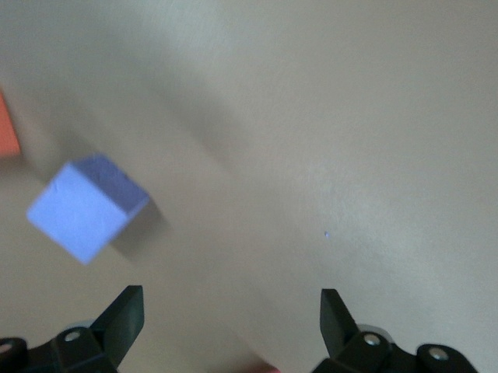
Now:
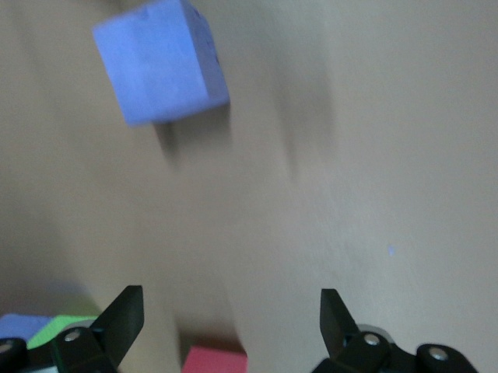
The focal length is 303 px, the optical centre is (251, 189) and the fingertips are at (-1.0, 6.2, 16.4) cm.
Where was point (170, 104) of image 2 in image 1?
[104, 234]
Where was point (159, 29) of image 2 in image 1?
[70, 192]
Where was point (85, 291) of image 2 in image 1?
out of view
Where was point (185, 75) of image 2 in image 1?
[104, 211]
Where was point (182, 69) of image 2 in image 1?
[99, 208]
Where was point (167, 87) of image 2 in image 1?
[97, 224]
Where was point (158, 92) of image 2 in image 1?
[93, 231]
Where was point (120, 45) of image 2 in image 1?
[50, 215]
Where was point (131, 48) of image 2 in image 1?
[59, 213]
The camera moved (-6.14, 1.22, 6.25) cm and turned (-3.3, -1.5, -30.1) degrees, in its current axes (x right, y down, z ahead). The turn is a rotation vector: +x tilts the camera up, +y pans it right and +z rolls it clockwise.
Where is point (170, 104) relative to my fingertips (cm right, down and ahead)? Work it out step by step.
In image 1: (104, 234)
Lens distortion: small
With the camera's turn undone = (104, 234) rotated by (3.3, 1.5, 30.1) degrees = (115, 140)
Parallax in x = 115 - 170 = -55 px
Pixels from centre = 115 - 251 = -136 px
Depth = (focal length * move right - pixels from centre * move ahead) / parallax = (303 * (-6.14) - (-136) * 6.25) / (-55) = (-1860.42 - (-850)) / (-55) = -1010.42 / (-55) = 18.4 cm
Right of the camera = (x - centre x) * depth / focal length = (170 - 251) * 18.4 / 303 = -4.9 cm
Down from the camera = (y - centre y) * depth / focal length = (104 - 189) * 18.4 / 303 = -5.2 cm
Offset = (right, down, depth) - fingertips = (-4.9, -5.2, 18.4) - (-1.0, 6.2, 16.4) = (-3.9, -11.4, 2.0) cm
Between the fingers? no
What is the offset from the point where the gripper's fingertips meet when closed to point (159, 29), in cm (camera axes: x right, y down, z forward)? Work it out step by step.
In image 1: (70, 192)
Lens distortion: small
With the camera's turn undone = (70, 192) rotated by (3.3, 1.5, 30.1) degrees = (106, 87)
Parallax in y = 87 - 29 = 58 px
Pixels from centre = 87 - 189 = -102 px
Depth = (focal length * move down - pixels from centre * move ahead) / parallax = (303 * 1.22 - (-102) * 6.25) / 58 = (369.66 - (-637.5)) / 58 = 1007.16 / 58 = 17.4 cm
Right of the camera ~ -5.4 cm
Down from the camera ~ -9.3 cm
Offset = (right, down, depth) - fingertips = (-5.4, -9.3, 17.4) - (-1.0, 6.2, 16.4) = (-4.4, -15.5, 1.0) cm
Between the fingers? no
